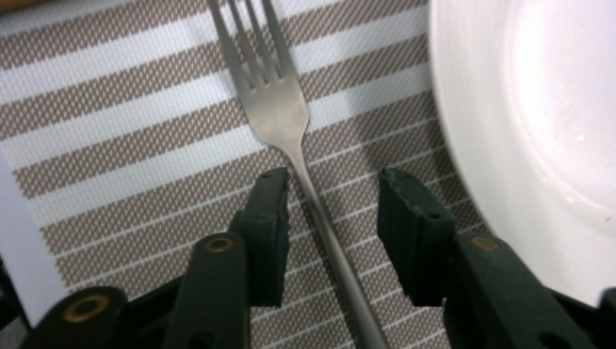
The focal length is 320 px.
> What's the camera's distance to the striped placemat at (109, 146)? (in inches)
4.6 inches
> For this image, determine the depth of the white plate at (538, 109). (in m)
0.129 metres
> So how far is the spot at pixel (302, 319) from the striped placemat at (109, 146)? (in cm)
10.1 centimetres
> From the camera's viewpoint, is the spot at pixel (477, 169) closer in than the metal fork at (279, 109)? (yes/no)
yes
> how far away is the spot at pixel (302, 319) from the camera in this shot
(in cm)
12.9 centimetres
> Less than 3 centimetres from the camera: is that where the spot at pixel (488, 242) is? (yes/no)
no
